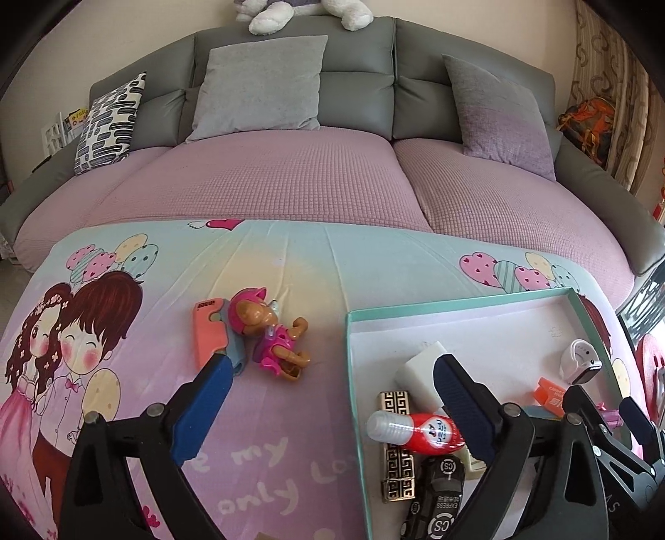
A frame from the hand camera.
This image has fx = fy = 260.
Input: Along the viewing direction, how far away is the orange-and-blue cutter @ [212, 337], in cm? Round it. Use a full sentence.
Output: From the lens, the orange-and-blue cutter @ [212, 337] is about 18 cm away.
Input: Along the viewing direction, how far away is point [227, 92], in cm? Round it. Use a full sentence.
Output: From the lens, point [227, 92] is about 53 cm away.
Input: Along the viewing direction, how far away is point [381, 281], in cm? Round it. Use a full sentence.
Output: From the lens, point [381, 281] is about 25 cm away.
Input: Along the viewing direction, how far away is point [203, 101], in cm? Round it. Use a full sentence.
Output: From the lens, point [203, 101] is about 54 cm away.
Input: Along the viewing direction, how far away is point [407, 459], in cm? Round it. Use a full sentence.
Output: From the lens, point [407, 459] is about 13 cm away.
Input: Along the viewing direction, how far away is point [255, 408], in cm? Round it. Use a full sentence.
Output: From the lens, point [255, 408] is about 17 cm away.
